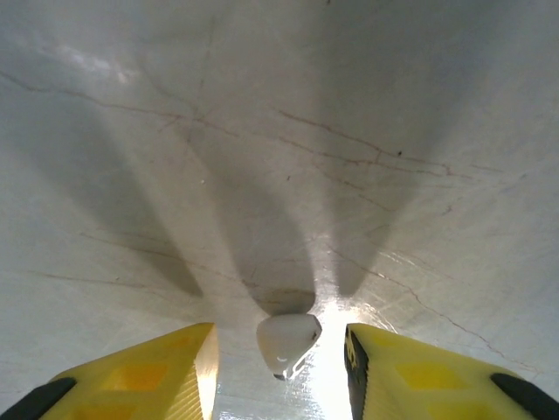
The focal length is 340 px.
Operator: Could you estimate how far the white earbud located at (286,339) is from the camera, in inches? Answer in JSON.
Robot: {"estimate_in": 3.4}
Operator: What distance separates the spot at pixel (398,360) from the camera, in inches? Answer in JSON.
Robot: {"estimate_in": 2.7}
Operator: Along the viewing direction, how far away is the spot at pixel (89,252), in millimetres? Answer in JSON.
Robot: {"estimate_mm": 74}
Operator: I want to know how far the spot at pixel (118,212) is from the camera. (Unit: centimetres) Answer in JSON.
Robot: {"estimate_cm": 6.5}
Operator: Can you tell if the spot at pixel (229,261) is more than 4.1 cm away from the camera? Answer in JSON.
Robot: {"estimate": true}
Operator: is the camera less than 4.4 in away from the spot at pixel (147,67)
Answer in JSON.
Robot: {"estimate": true}
